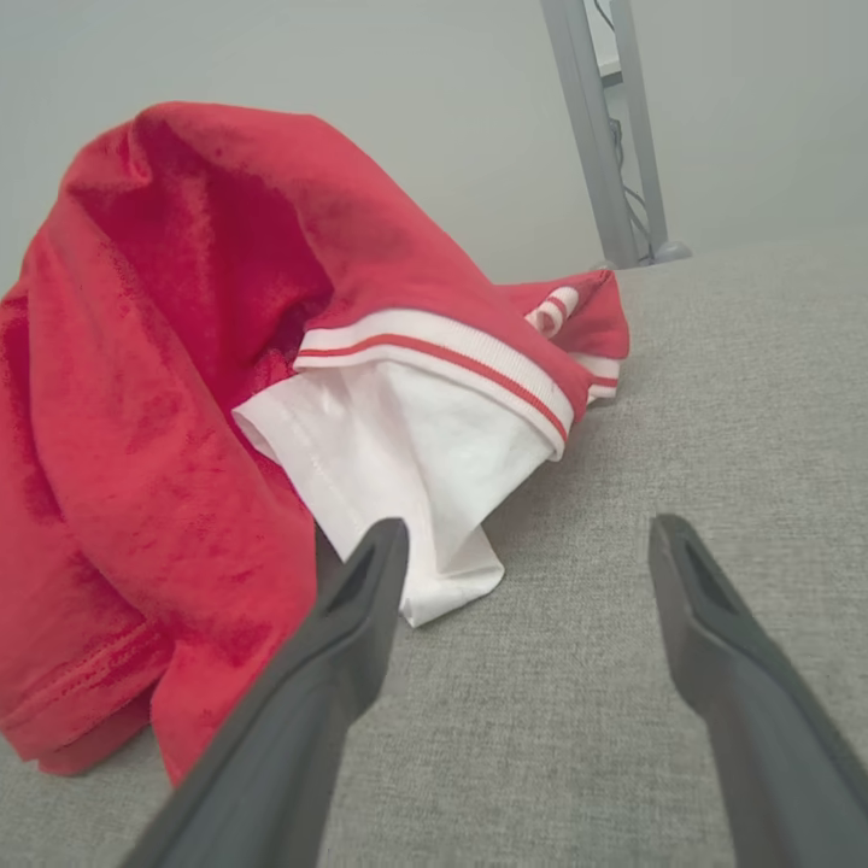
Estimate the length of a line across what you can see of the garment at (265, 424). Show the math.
Actual span ≈ 21.2 cm
Edge pixels: (86, 767), (392, 183)
Apparent span = √((392 − 86)² + (767 − 183)²) = 659 px
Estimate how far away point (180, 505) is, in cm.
17.3
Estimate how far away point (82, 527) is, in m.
0.17
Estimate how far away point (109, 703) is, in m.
0.17
